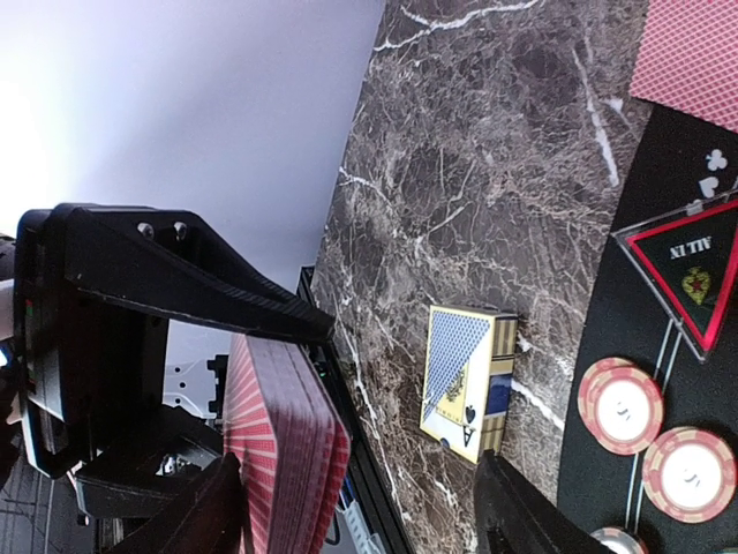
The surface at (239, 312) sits 0.10 meters from the camera.
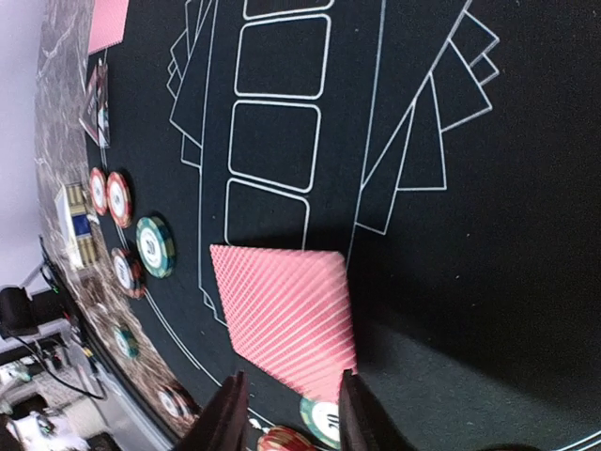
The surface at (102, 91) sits 0.21 meters from the camera.
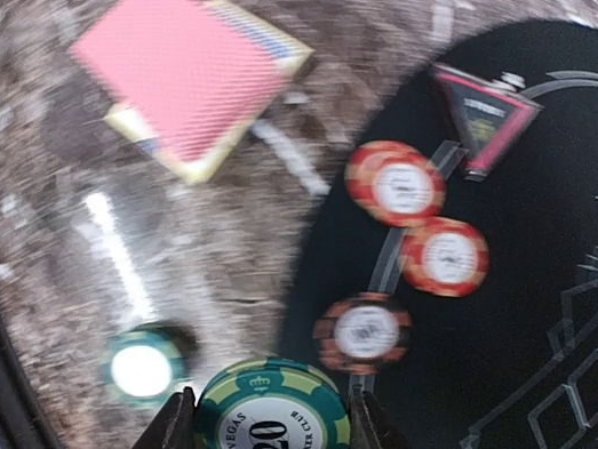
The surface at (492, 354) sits 0.20 meters from the camera.
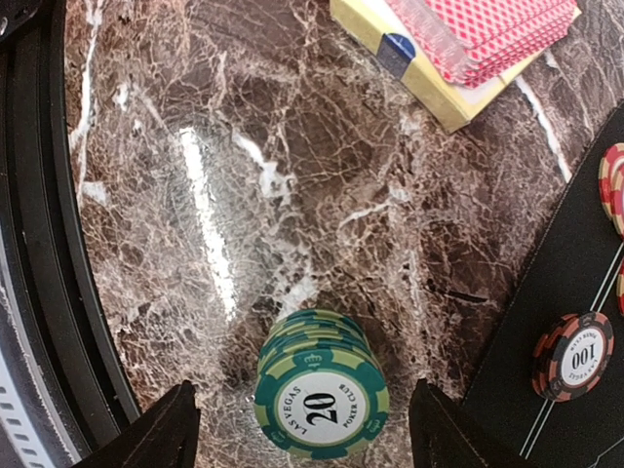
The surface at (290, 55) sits 0.11 meters from the camera.
